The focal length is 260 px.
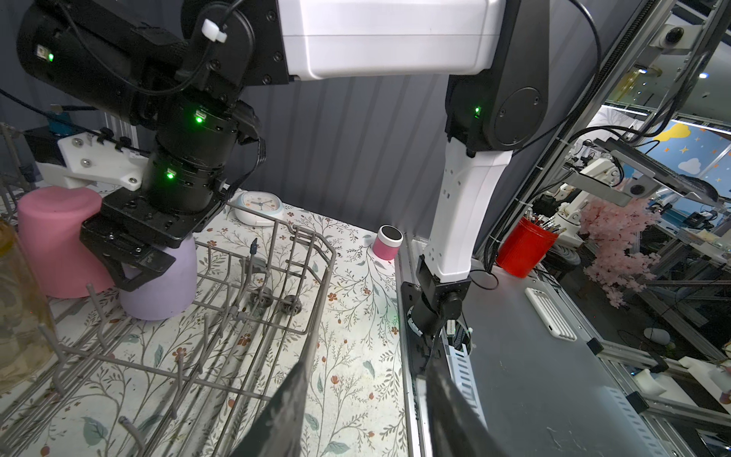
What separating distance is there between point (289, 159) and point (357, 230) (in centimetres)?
24.7

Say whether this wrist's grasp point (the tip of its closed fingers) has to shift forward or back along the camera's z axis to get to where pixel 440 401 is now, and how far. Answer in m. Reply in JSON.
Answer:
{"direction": "back", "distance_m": 0.020}

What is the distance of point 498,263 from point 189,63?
831mm

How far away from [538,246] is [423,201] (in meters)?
0.348

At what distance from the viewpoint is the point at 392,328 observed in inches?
18.71

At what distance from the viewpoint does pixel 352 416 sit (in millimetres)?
341

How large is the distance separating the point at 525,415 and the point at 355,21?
565mm

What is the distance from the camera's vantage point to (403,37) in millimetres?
211

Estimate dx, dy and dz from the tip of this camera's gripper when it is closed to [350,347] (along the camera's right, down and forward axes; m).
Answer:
(-0.024, 0.130, 0.322)

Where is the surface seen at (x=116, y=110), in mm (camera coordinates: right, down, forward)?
(-186, -83, 191)

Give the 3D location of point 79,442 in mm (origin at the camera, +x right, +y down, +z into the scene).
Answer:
(-276, 192, 246)

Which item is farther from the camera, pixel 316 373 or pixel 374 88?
pixel 374 88

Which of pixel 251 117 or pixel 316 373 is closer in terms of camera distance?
pixel 251 117

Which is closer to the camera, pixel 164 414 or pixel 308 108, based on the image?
pixel 164 414

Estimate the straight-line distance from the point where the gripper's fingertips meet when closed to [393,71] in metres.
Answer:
0.224

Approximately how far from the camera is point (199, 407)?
0.296 meters

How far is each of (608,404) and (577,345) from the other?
0.421 ft

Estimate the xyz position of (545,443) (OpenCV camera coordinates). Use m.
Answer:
(0.281, 0.312, 0.398)

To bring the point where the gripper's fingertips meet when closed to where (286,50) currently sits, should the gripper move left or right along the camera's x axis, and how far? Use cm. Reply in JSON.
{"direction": "left", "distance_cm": 5.9}

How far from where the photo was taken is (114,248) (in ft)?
0.715

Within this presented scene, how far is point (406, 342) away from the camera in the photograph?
18.26 inches

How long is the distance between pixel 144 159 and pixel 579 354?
85.6 centimetres

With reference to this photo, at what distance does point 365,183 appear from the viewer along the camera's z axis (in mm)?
691

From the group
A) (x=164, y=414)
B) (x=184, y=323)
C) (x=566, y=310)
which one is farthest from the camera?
(x=566, y=310)

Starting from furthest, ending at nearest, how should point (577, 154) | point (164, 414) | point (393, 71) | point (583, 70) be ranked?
point (577, 154)
point (583, 70)
point (164, 414)
point (393, 71)

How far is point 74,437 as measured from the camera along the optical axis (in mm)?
247

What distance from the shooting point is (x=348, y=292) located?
50.9 centimetres
